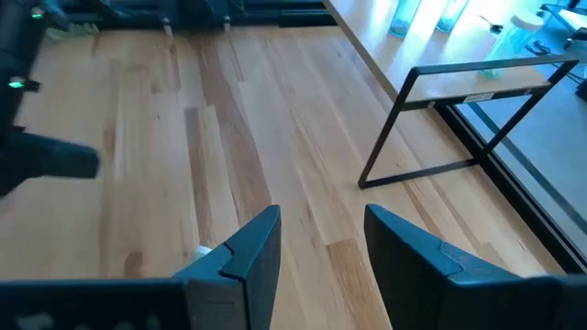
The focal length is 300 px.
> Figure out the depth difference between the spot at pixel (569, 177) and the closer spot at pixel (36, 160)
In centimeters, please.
The distance from the camera to the spot at pixel (569, 177) exceeds that to the spot at pixel (36, 160) by 145.2 centimeters.
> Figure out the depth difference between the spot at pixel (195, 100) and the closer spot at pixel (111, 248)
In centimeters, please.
The distance from the camera to the spot at pixel (195, 100) exceeds that to the spot at pixel (111, 248) by 14.5 centimeters.
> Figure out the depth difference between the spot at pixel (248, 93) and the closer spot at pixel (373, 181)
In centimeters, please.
The distance from the camera to the spot at pixel (248, 93) exceeds that to the spot at pixel (373, 181) by 7.4 centimeters.
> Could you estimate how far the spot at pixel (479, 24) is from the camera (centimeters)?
In camera coordinates, the spot at pixel (479, 24) has a depth of 39.6 centimeters.
